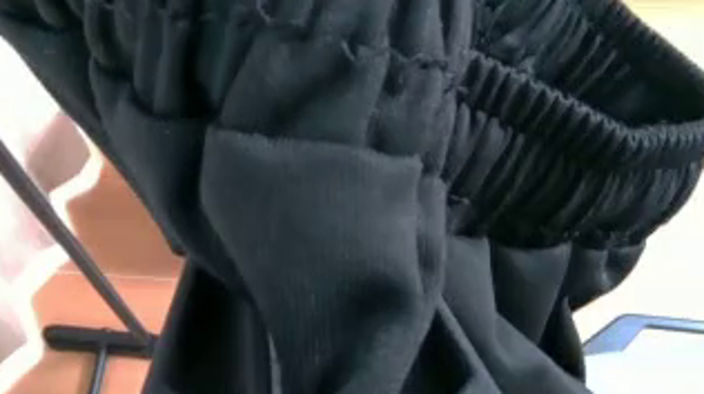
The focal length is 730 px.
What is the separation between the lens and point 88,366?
4.209ft

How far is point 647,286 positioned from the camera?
1.259 m

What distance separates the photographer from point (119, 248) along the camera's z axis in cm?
138.4

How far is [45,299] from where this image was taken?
1.280 meters

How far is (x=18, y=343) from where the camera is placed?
1.233 m

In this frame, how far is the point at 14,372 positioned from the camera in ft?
4.046
